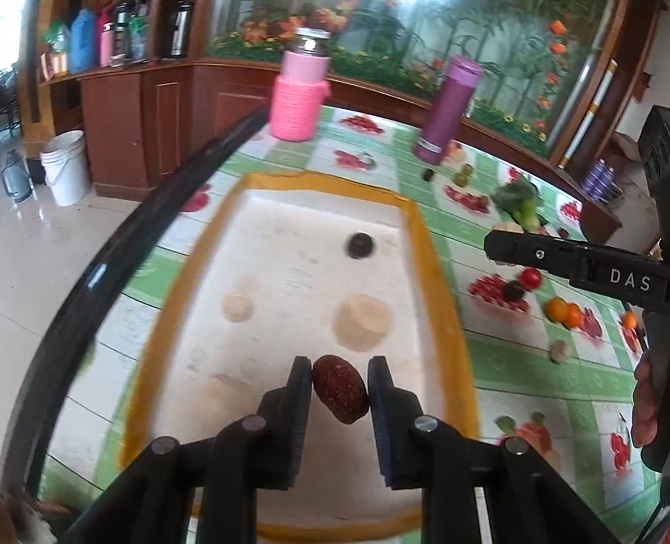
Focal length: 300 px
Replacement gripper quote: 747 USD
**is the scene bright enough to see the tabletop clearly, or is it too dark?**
Bright enough

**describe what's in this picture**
A black two-finger gripper holds a wrinkled dark red date above a white tray with a yellow rim, on a table with a green and white fruit-print cloth, scattered produce and bottles.

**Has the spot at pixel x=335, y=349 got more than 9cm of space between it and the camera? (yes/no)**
yes

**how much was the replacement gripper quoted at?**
The replacement gripper was quoted at 747 USD.

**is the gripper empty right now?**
No

